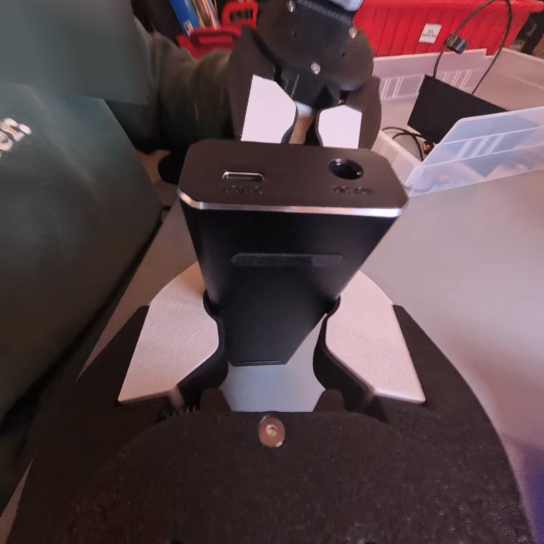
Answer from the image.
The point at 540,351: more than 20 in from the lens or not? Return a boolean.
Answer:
false
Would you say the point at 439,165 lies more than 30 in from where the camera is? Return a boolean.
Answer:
false
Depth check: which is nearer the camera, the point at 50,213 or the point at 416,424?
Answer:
point at 416,424
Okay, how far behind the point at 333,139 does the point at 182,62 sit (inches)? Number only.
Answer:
6.2
